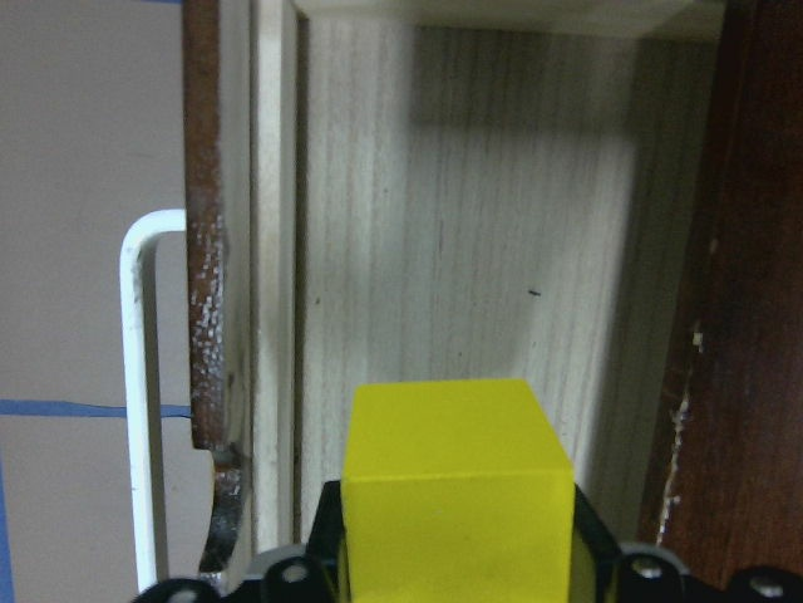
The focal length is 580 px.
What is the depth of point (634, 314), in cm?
23.9
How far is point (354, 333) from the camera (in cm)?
23.3
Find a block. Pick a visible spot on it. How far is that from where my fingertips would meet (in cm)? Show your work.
Where the fingertips would meet: pixel (450, 512), depth ≈ 16.0 cm
Block: pixel (458, 483), depth ≈ 12.4 cm
Ahead = object depth − fingertip depth = 12.4 − 16.0 = -3.6 cm
Right of the fingertips ≈ -0.1 cm
Down from the fingertips ≈ -1.9 cm
Total distance = √(ahead² + right² + down²) = √((-3.6)² + (-0.1)² + (-1.9)²) = 4.1 cm
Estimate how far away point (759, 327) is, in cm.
15.0
